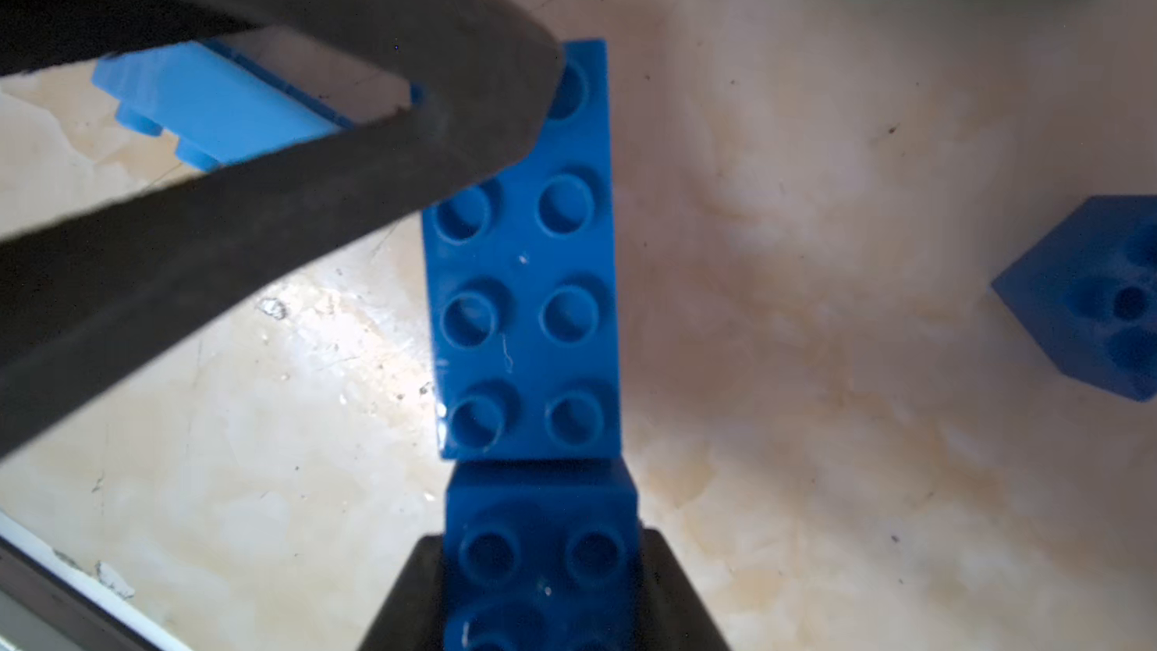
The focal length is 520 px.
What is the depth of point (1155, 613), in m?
0.14
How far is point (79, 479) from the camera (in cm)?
16.3
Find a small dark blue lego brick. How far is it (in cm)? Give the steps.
Pixel: (541, 524)
Opposite edges: (445, 576), (637, 576)
Size in pixels = 637 - 445 = 192 px
True size ~ 3.1 cm
Depth = focal length * true size / size in pixels = 520 * 3.1 / 192 = 8.4 cm
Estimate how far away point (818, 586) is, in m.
0.15
